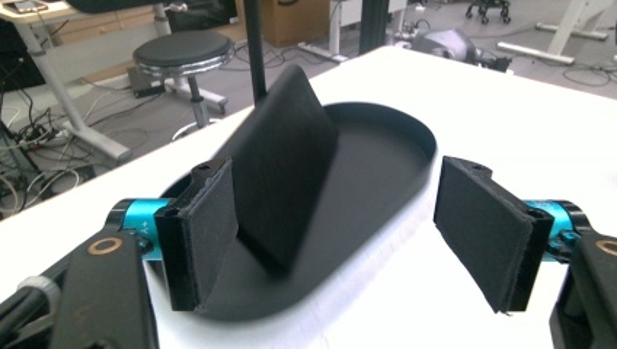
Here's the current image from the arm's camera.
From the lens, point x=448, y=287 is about 9.0 in away.
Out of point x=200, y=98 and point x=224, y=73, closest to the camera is point x=200, y=98.
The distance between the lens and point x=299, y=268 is 9.7 in.
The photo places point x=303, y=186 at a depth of 11.0 in.
